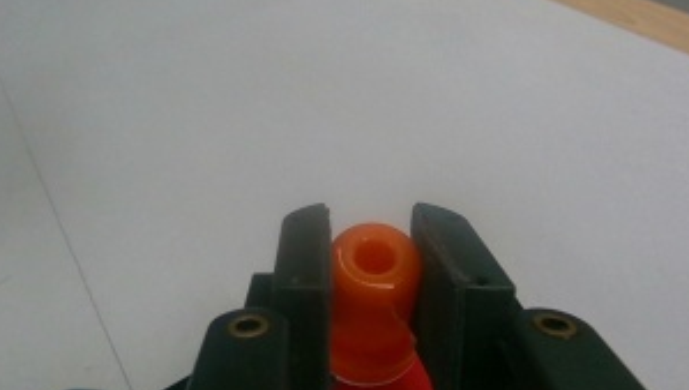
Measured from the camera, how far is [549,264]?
0.17 metres

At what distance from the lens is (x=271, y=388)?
53mm

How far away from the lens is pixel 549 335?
2.53 inches

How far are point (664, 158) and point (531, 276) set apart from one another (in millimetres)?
91

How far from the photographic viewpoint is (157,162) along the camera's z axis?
202 mm

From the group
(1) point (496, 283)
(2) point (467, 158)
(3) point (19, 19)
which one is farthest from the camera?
(3) point (19, 19)

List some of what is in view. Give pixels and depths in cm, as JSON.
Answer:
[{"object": "orange knob-shaped stamp", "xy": [374, 273], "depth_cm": 8.4}]

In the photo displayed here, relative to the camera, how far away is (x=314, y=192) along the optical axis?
0.624ft

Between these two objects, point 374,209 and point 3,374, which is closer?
point 3,374

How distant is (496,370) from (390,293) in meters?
0.02

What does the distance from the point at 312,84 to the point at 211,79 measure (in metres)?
0.05

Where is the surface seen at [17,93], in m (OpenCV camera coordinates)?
(-0.159, -0.049, 0.238)

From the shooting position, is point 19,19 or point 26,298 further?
point 19,19

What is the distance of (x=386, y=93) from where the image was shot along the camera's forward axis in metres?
0.24

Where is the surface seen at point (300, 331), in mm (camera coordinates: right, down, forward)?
(-6, 19, 69)

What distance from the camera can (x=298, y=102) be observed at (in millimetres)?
233

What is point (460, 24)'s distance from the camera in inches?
11.45

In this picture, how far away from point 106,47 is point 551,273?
0.813ft
